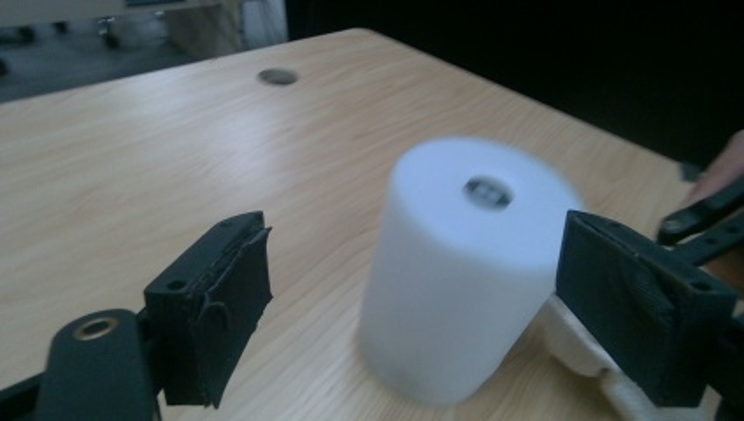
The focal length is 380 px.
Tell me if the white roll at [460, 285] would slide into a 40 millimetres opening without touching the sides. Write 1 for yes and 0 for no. 0
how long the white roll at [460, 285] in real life ~138 millimetres
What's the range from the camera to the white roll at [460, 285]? ~143 millimetres
